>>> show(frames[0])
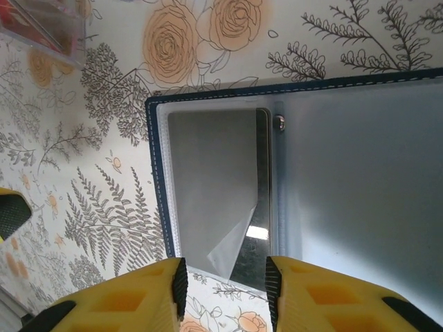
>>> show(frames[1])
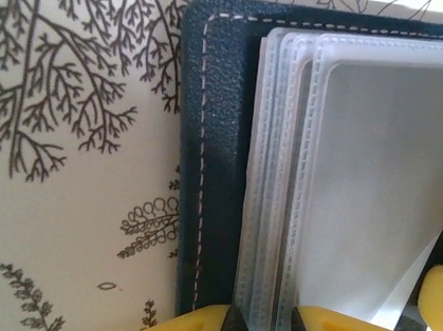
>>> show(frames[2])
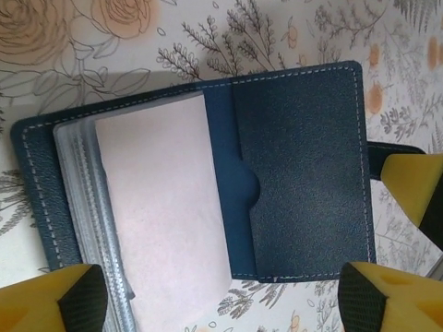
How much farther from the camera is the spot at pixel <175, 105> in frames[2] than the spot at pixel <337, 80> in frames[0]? 3.9 centimetres.
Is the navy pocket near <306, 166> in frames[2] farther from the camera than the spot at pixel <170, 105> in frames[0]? Yes.
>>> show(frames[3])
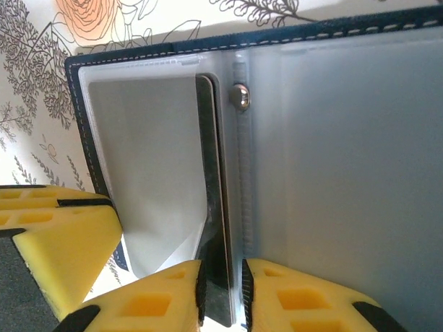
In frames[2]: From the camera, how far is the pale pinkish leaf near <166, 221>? About 14.2 centimetres.
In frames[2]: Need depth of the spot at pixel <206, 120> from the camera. About 15.4 centimetres.
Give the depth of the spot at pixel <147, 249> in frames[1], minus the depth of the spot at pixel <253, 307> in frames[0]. -6.8 centimetres.
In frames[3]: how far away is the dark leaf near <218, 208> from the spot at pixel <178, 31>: About 5.5 centimetres.
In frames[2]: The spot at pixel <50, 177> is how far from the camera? About 12.2 centimetres.
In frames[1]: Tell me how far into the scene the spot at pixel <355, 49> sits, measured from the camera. About 8.0 centimetres.
